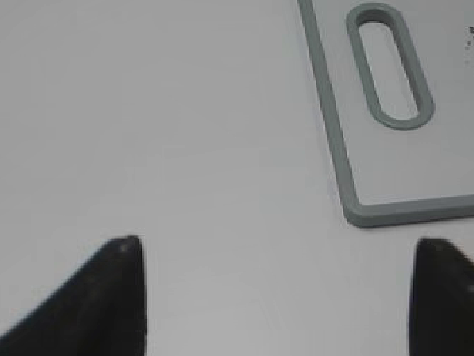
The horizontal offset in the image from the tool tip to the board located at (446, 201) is 97 millimeters to the right.
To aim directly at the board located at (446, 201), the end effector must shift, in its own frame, down.
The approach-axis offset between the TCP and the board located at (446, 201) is 242 millimeters.
